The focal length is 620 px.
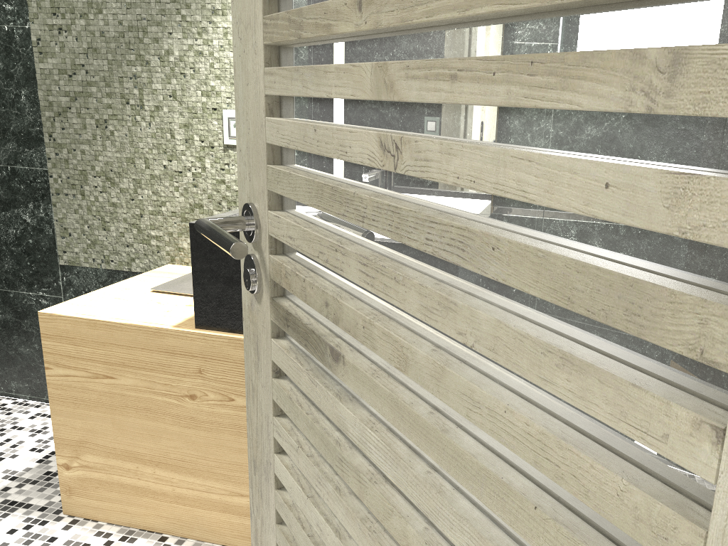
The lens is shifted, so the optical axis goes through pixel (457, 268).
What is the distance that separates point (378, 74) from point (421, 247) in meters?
0.18

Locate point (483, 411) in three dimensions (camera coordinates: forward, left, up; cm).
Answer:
(51, -2, -12)

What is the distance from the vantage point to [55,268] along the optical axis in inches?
105

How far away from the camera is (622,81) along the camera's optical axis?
365 mm

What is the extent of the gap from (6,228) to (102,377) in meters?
1.20

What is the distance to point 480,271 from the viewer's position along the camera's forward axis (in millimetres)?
497

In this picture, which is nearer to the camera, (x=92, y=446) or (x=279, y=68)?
(x=279, y=68)

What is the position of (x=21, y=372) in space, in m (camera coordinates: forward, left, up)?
(2.83, 1.98, -0.47)

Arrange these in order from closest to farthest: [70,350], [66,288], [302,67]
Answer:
[302,67], [70,350], [66,288]

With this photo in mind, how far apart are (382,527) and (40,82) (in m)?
2.54

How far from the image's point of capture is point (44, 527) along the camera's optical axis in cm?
205

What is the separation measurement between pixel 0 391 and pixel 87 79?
1547mm

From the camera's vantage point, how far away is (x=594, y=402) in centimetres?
41

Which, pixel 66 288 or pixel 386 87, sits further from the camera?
pixel 66 288

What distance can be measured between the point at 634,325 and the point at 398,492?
0.42 meters

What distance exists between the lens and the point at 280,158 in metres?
0.89

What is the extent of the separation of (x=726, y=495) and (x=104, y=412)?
2.09 m

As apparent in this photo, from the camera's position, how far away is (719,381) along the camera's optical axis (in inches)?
14.0

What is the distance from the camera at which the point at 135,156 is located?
2.45 metres

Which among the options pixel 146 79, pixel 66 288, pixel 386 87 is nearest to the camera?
pixel 386 87

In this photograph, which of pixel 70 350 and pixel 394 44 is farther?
pixel 70 350

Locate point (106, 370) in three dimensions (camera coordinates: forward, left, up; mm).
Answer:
(1932, 1092, -316)

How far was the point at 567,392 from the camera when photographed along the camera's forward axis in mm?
430
